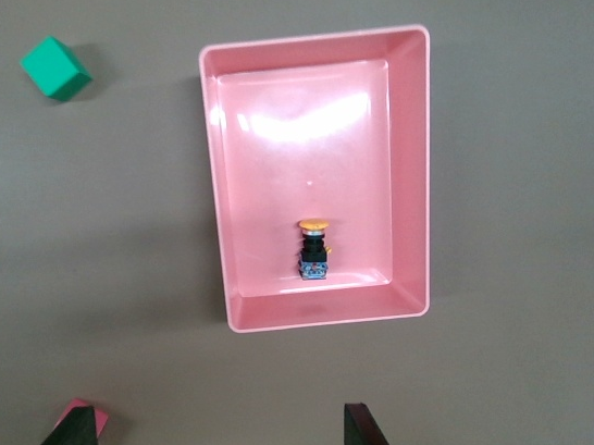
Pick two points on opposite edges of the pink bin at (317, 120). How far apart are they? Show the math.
Physical size: about 33.3 cm
Opposite edges: (313, 36), (340, 322)
Apparent size = sqrt((340 - 313)^2 + (322 - 36)^2) = 287 px
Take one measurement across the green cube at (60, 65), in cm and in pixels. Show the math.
Physical size: about 5.7 cm
Opposite edges: (37, 85), (74, 54)
Apparent size = sqrt((74 - 37)^2 + (85 - 54)^2) = 48 px
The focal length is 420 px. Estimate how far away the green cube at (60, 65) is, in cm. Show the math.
Depth = focal length * physical size / apparent size = 420 * 5.7 / 48 = 49.9 cm
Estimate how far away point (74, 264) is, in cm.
58.9
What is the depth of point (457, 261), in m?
0.592
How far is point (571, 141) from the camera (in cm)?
55.2
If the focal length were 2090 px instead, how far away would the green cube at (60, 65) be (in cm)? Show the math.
Depth = focal length * physical size / apparent size = 2090 * 5.7 / 48 = 248.2 cm
